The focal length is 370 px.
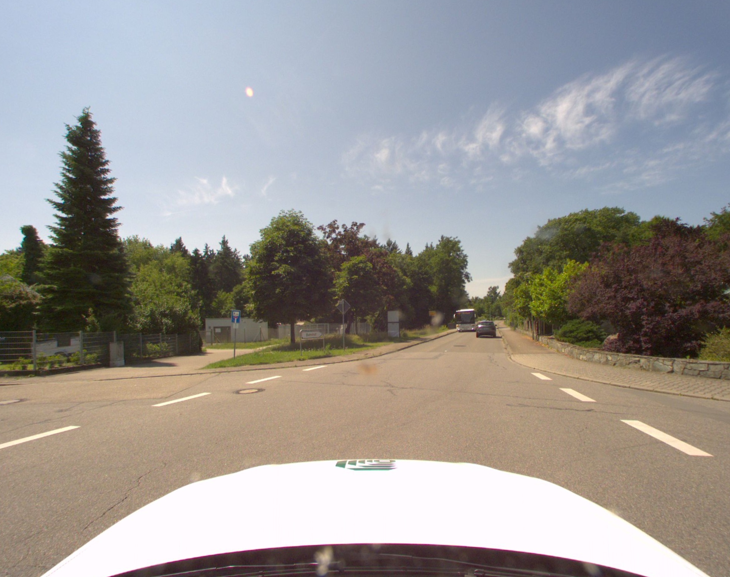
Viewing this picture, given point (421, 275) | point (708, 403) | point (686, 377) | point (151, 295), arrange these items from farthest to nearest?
point (421, 275), point (151, 295), point (686, 377), point (708, 403)

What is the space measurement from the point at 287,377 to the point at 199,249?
76.7m

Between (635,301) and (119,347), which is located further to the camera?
(119,347)

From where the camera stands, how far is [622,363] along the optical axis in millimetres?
11597

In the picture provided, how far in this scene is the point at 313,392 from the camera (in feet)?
26.7

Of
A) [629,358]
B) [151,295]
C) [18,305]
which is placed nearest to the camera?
[629,358]

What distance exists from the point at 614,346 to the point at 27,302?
1045 inches

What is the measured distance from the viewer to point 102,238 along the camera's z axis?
65.6 ft

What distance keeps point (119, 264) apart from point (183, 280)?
60.4 metres

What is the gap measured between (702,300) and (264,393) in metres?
13.6

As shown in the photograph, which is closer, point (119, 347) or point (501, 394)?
point (501, 394)

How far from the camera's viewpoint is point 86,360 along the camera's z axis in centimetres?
1567

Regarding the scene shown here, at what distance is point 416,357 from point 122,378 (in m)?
11.4

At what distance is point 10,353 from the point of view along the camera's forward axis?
18346 millimetres

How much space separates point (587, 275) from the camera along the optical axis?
14.6 meters

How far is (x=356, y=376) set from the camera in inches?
423

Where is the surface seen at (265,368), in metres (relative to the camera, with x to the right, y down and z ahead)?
(-3.76, 3.00, 13.56)

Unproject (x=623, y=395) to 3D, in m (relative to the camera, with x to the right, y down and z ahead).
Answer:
(5.28, 2.17, 7.42)

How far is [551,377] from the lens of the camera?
32.8ft

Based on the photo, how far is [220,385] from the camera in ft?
31.7

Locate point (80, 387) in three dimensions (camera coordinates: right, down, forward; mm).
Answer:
(-8240, 2823, 10294)

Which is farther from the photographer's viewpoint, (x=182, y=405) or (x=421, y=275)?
(x=421, y=275)

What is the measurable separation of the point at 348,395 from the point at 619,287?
11.2 meters
